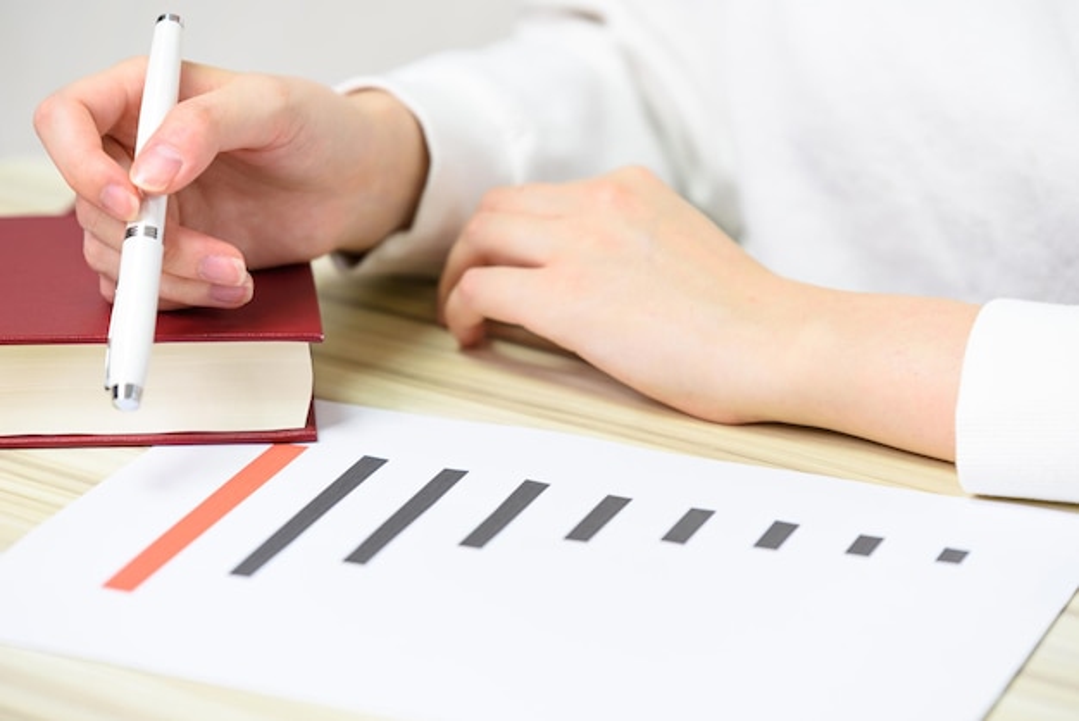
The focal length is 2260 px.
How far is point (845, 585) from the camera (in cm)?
71.7
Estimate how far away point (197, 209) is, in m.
0.883
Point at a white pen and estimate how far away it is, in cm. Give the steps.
Location: (143, 235)
Edges: (123, 407), (168, 14)
Span in pixels = √((168 - 123)² + (407 - 14)²) = 396 px
True span ≈ 13.2 cm
Distance = focal length × true span / span in pixels = 2260 × 13.2 / 396 = 75.3 cm
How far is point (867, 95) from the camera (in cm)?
96.5
